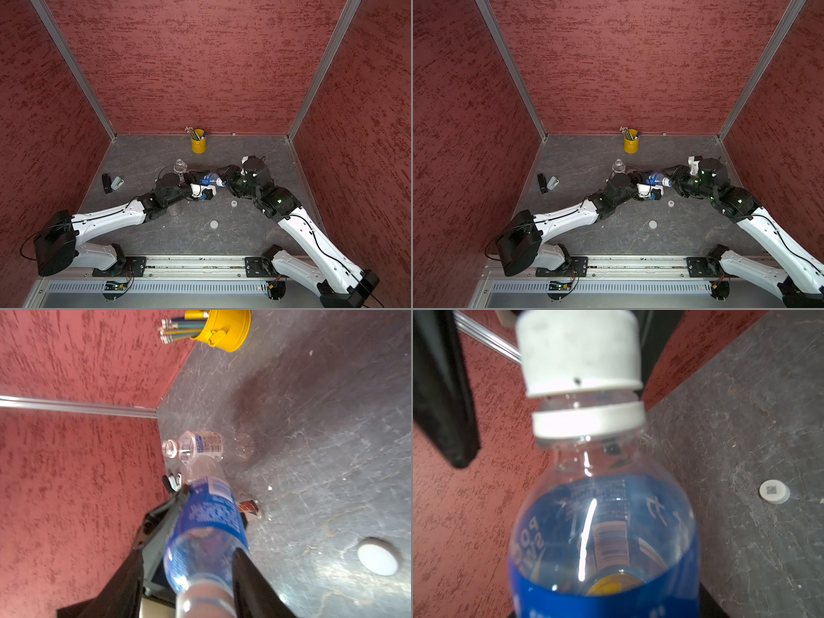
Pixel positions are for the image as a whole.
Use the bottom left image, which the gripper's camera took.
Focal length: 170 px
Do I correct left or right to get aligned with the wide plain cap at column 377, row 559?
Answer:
right
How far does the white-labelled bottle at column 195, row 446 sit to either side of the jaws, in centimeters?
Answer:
1.6 to the right
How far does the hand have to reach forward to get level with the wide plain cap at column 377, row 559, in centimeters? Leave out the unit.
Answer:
9.3
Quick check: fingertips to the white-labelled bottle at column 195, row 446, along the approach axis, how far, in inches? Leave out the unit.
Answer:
8.9
